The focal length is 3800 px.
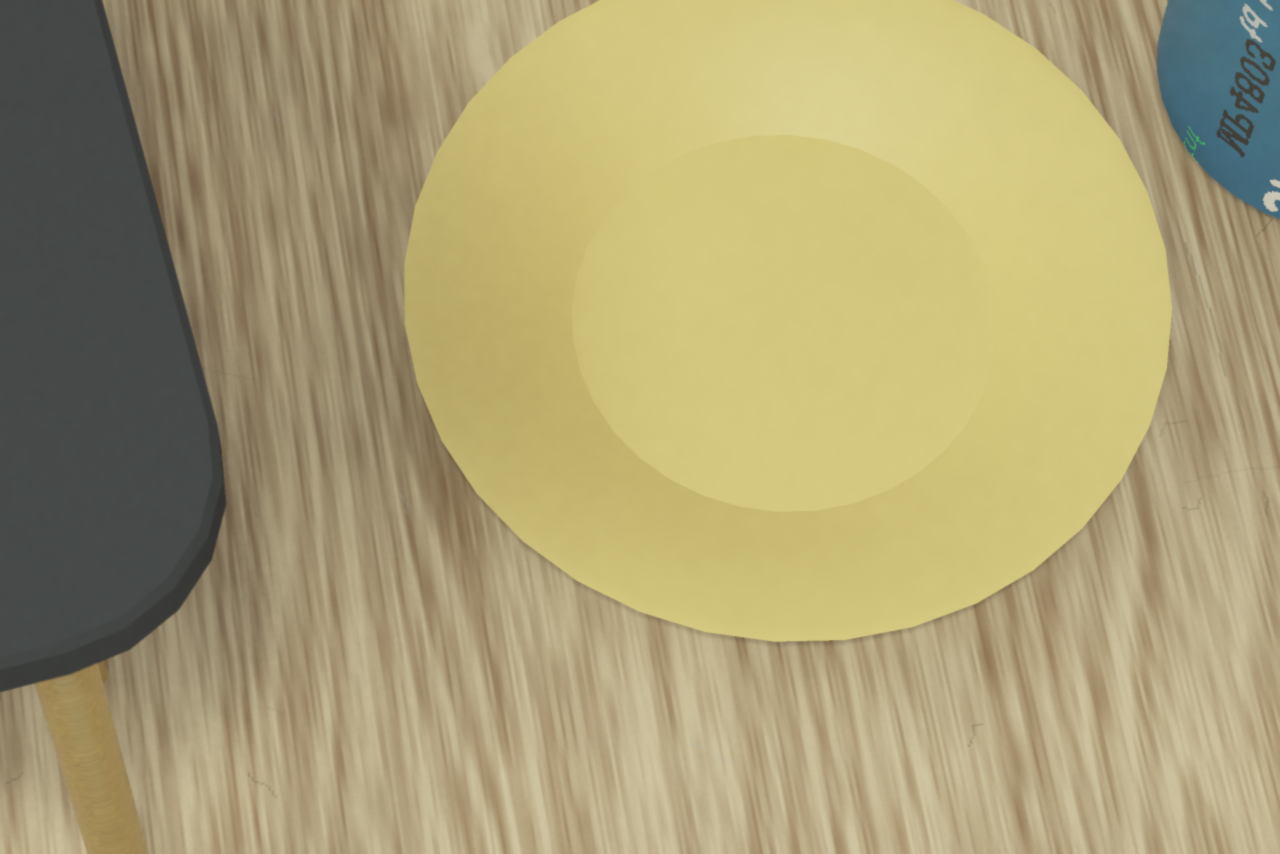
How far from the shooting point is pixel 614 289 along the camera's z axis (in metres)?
0.783

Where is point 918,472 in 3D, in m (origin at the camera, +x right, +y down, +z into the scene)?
(0.056, 0.009, 0.767)

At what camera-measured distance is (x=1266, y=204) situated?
79.0 cm

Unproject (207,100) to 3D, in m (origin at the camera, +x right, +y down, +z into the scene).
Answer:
(-0.092, -0.069, 0.805)

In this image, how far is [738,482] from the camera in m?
0.765

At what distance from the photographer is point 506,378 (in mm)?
765

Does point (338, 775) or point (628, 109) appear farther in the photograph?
point (628, 109)

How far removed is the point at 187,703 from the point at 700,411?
0.391 ft

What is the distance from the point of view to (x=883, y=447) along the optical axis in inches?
30.29

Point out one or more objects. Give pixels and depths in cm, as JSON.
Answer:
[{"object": "plate", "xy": [787, 308], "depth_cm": 78.2}]

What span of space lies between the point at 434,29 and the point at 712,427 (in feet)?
0.369

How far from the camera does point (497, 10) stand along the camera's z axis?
2.679 ft

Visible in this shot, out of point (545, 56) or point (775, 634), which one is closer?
point (775, 634)

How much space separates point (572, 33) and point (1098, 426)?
13.8 cm

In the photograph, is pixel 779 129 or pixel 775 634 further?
pixel 779 129

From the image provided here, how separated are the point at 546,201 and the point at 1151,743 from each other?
166mm

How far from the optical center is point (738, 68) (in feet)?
2.623

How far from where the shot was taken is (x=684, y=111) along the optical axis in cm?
79.8
